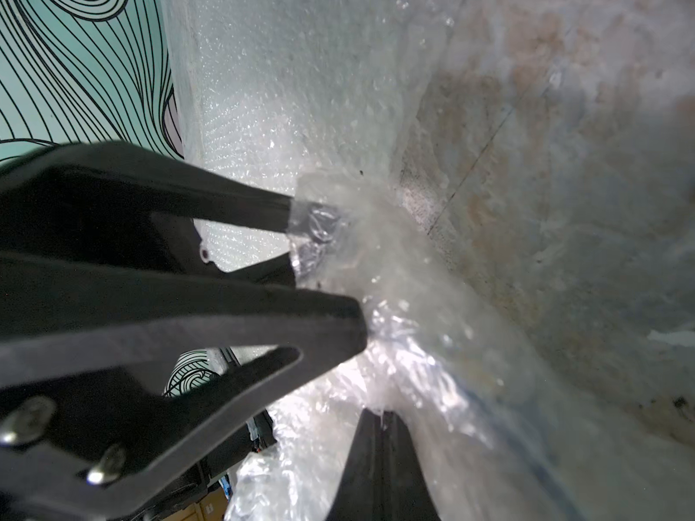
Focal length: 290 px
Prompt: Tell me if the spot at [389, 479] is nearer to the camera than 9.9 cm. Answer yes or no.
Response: yes

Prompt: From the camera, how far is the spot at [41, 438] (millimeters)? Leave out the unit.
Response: 71

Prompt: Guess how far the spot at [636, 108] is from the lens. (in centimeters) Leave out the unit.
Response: 6.3

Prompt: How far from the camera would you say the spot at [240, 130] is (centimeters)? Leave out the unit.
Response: 25.9

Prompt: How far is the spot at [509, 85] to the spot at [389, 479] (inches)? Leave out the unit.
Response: 4.2

